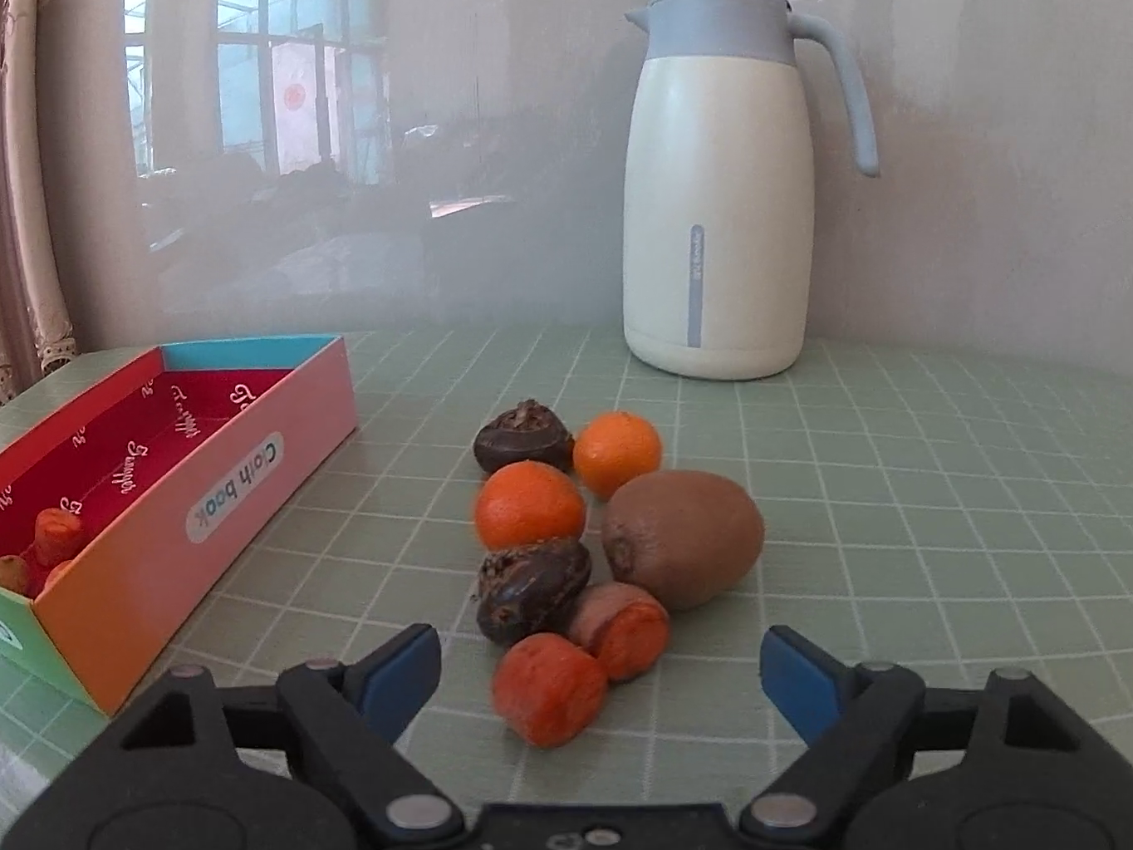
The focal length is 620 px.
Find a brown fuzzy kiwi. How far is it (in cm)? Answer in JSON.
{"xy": [683, 537], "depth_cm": 19.7}
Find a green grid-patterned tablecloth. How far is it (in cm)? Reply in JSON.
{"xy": [951, 506], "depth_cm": 27.0}
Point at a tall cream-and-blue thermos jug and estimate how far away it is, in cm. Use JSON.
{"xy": [723, 190], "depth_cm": 32.6}
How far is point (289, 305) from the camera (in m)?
0.533
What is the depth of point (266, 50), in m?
0.400
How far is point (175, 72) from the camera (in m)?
0.407
